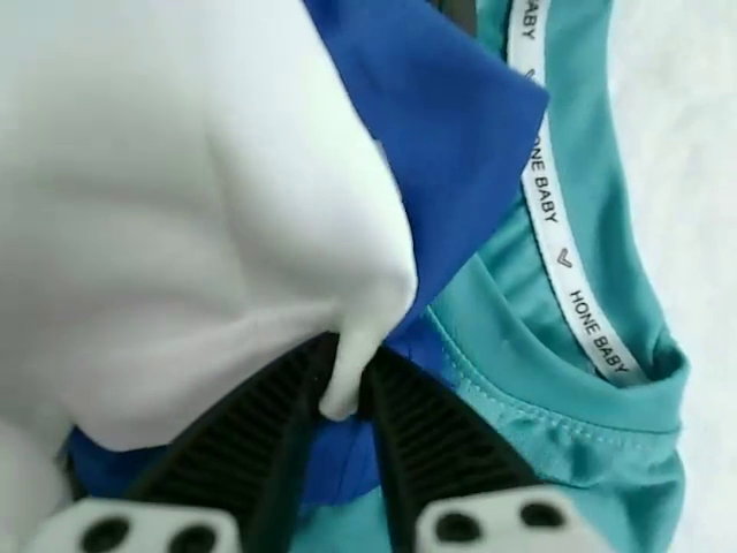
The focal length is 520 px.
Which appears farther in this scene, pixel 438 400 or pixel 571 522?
pixel 438 400

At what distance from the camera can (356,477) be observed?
14.6 centimetres

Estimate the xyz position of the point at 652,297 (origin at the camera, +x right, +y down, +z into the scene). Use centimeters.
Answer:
(7.7, 0.6, 14.2)

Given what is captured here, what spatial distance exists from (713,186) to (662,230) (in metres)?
0.017

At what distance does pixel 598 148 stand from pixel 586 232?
2.2cm

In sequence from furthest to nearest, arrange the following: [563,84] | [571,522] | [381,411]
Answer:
[563,84]
[381,411]
[571,522]

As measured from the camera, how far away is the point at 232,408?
0.367 feet

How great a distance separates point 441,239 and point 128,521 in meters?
0.083

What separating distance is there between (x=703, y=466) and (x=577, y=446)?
0.044 metres

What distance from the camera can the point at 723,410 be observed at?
0.152 metres

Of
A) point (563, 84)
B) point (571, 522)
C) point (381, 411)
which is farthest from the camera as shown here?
point (563, 84)

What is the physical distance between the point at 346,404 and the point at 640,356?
8.3cm

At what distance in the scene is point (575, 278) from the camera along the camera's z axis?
0.144m

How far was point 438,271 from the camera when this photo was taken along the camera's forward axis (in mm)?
134

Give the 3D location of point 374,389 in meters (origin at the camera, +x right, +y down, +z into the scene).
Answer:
(0.001, 0.026, 0.121)

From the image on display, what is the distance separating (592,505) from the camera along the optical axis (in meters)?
0.152

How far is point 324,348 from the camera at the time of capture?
133mm

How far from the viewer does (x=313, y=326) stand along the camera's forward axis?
137 millimetres

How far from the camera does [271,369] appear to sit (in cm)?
12.5

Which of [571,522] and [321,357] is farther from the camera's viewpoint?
[321,357]

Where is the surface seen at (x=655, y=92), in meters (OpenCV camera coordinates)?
(0.076, -0.049, 0.138)

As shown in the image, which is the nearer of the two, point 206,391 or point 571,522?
point 571,522

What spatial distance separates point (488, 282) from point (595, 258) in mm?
29
